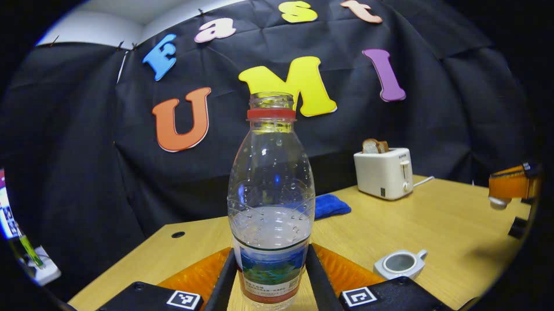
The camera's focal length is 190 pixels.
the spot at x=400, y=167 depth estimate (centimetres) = 46
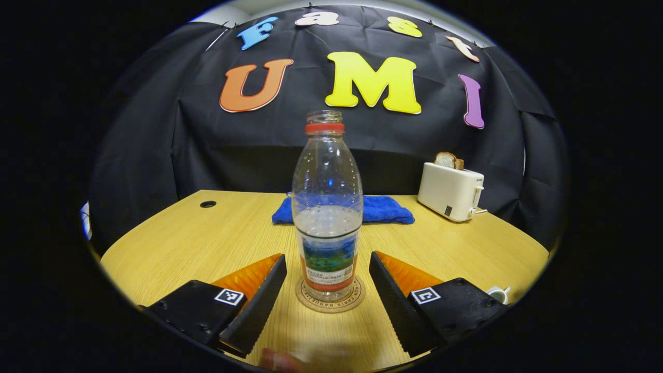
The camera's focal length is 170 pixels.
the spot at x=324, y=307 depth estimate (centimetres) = 14
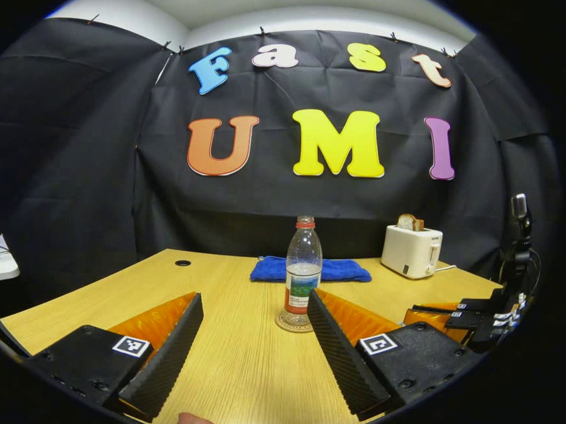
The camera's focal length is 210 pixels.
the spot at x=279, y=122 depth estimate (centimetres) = 73
